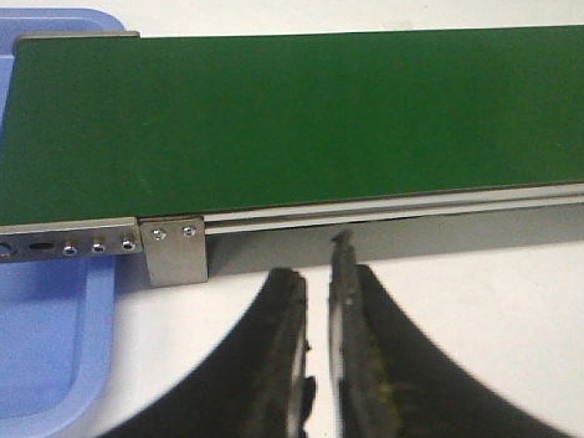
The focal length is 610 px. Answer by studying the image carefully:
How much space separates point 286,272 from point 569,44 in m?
0.402

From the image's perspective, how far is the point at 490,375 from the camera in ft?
1.170

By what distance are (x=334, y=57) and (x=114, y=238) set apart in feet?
0.625

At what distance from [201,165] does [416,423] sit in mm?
295

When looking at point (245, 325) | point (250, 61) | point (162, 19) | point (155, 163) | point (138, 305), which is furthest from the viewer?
point (162, 19)

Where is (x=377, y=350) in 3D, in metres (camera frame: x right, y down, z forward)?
(0.011, 0.018, 0.083)

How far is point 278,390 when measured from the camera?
0.082m

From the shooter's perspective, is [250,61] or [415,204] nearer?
[415,204]

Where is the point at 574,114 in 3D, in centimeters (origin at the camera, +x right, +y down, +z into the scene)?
(18.5, -6.8, 38.8)

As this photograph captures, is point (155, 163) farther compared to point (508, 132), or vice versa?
point (508, 132)

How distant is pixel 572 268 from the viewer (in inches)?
15.78

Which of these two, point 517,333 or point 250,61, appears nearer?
point 517,333

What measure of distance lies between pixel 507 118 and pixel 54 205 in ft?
0.903

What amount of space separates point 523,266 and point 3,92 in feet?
1.280

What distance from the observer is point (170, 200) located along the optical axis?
0.334 metres

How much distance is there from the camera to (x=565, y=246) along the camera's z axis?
1.352 feet

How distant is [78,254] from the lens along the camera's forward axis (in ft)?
1.096

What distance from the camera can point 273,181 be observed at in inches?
13.60

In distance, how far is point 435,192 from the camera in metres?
0.350

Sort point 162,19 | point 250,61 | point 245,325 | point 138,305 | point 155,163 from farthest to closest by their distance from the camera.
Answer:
point 162,19 → point 250,61 → point 138,305 → point 155,163 → point 245,325

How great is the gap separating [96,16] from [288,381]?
1.485ft

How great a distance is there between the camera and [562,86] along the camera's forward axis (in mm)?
403

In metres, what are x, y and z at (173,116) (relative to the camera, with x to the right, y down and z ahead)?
(-0.072, -0.063, 0.371)
